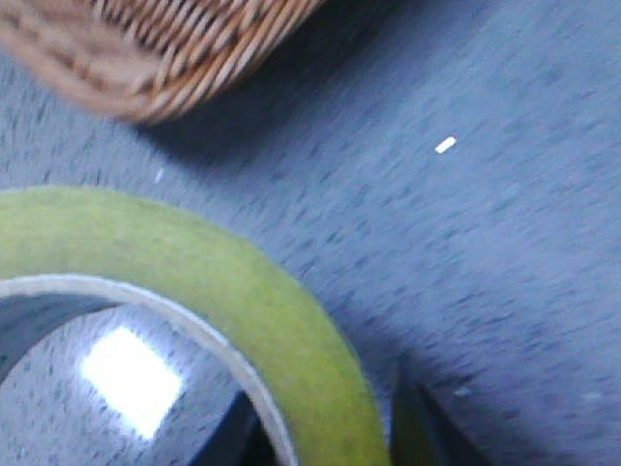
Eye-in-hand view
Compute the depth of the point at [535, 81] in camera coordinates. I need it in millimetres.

It's about 263 millimetres away.

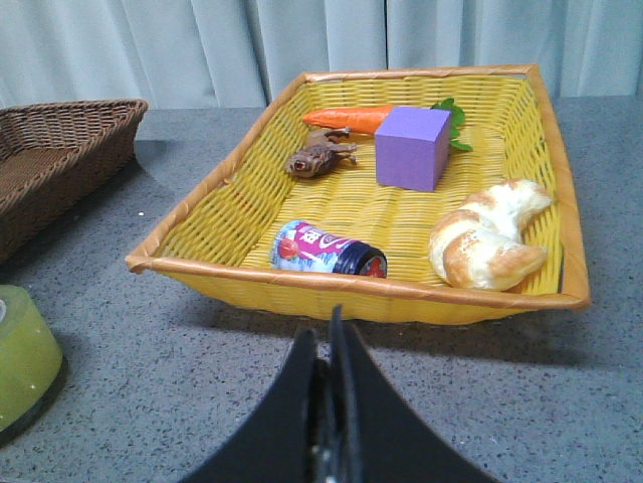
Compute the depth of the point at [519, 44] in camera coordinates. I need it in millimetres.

It's about 675 millimetres away.

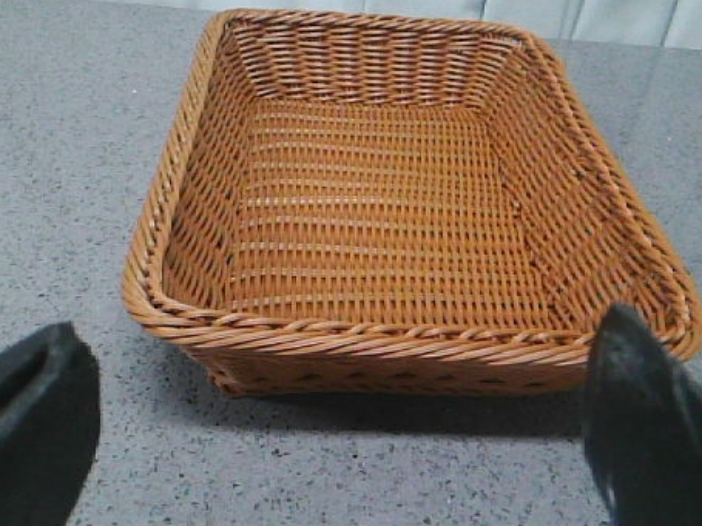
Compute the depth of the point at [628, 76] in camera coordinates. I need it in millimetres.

It's about 677 millimetres away.

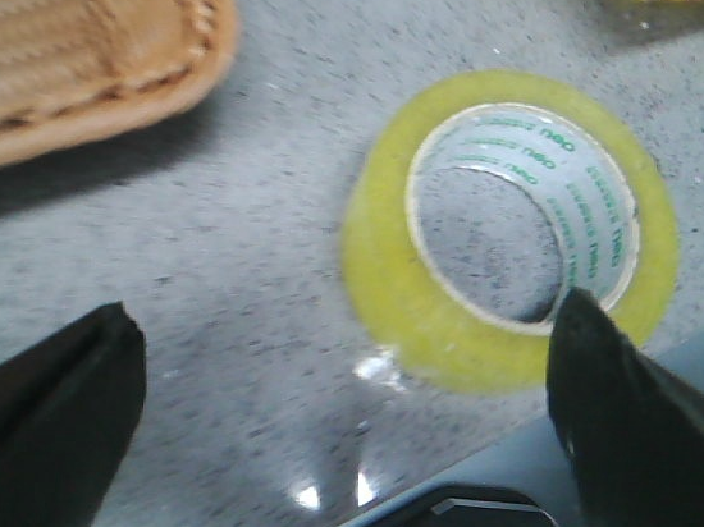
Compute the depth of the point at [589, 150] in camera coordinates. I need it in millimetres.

It's about 223 millimetres away.

